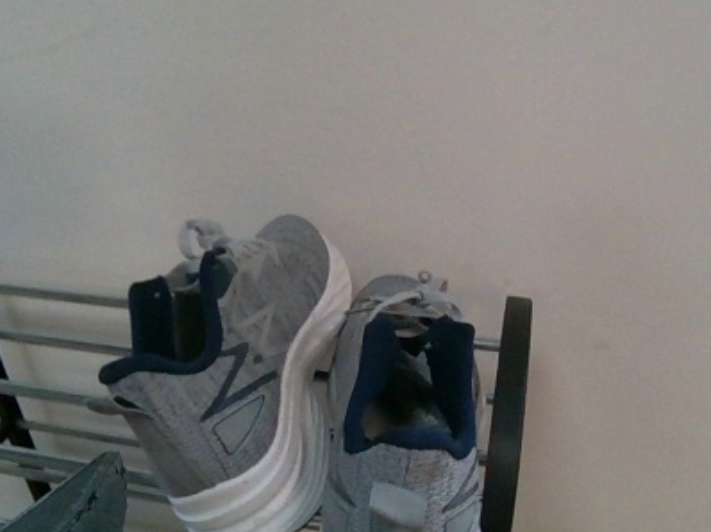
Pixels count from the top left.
(1) How far is the placed sneaker @ 233,331 from the end of the gripper fingers?
Solution: 10.5 inches.
